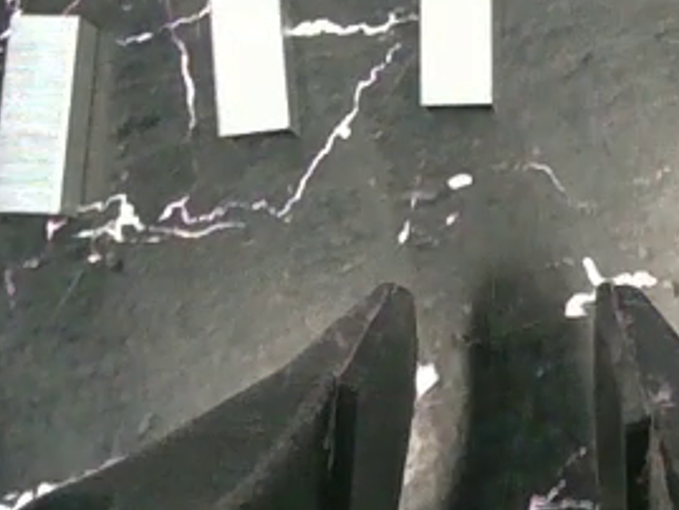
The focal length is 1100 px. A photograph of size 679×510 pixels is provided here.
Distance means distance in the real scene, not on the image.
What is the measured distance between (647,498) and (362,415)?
42 millimetres

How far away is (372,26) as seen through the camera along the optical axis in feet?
0.644

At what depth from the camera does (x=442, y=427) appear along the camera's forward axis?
188mm

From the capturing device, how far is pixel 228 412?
10.4 cm

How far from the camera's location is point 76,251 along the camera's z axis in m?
0.205

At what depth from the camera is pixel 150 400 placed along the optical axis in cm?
20.1

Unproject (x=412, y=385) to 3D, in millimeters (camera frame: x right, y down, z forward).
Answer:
(13, 21, 184)

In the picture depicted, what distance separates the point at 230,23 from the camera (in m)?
0.194

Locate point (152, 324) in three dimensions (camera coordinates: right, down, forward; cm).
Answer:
(-3.1, 1.2, 20.1)

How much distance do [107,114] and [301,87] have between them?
0.116ft

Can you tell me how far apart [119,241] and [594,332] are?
85 millimetres

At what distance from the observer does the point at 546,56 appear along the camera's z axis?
0.189m

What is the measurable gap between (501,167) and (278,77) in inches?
1.62

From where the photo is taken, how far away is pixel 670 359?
108mm

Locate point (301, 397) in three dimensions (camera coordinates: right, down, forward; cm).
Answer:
(-0.3, 1.3, 10.5)

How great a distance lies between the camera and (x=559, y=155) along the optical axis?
187 mm

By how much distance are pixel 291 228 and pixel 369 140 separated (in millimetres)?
21
